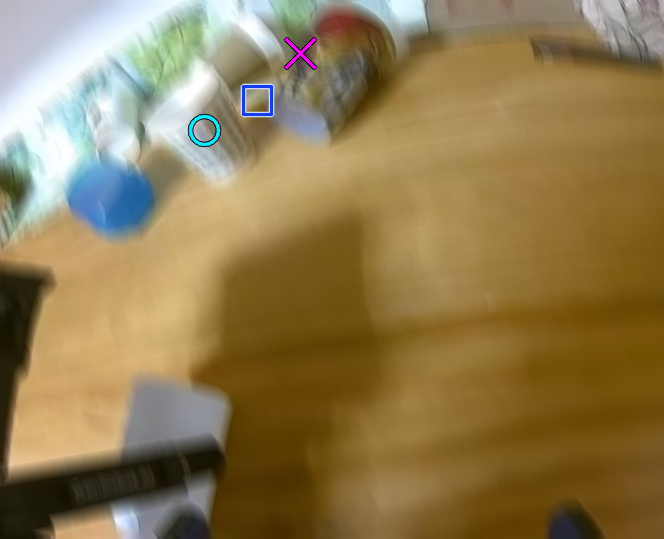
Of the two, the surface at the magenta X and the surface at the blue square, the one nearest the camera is the surface at the magenta X.
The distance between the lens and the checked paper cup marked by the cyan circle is 0.330 m.
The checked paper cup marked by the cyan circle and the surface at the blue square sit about 0.127 m from each other.
